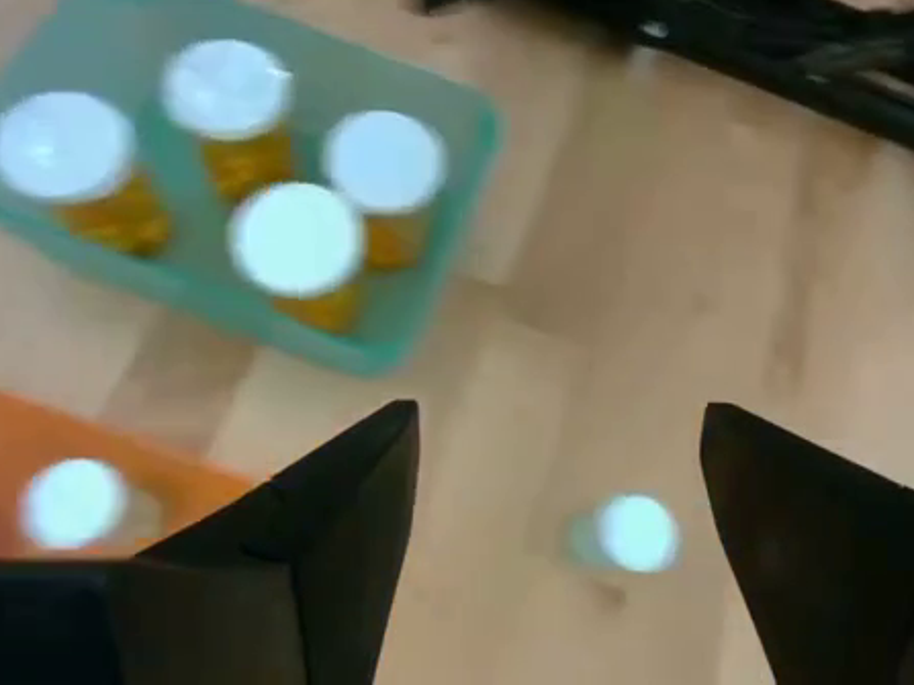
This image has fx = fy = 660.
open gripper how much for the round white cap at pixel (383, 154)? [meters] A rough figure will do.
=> approximately 0.05 m
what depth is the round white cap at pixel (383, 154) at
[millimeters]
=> approximately 257 mm
